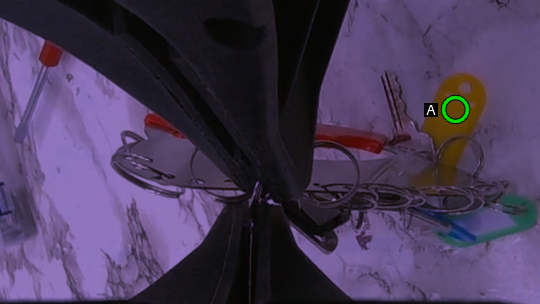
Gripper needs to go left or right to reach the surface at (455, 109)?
right

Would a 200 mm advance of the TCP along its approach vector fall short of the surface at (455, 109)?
Nope

